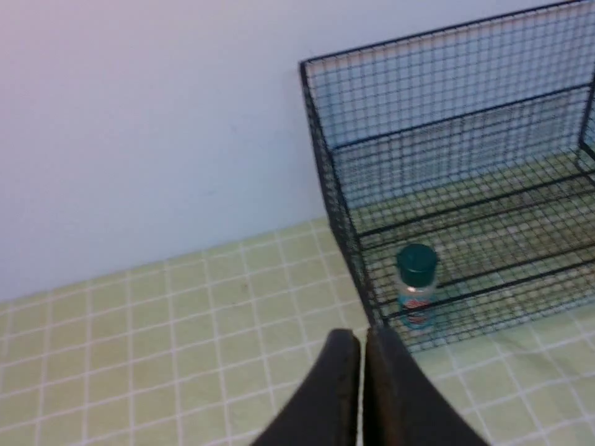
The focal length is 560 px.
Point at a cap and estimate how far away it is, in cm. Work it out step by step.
Pixel: (417, 257)
Edge pixels: (417, 243), (417, 287)
Size in pixels = 287 - 243 = 44 px
Real size: about 4.0 cm
Depth = focal length * real size / size in pixels = 560 * 4.0 / 44 = 50.9 cm
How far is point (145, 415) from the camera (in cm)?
57.7
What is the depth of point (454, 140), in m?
0.705
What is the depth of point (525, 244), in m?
0.685
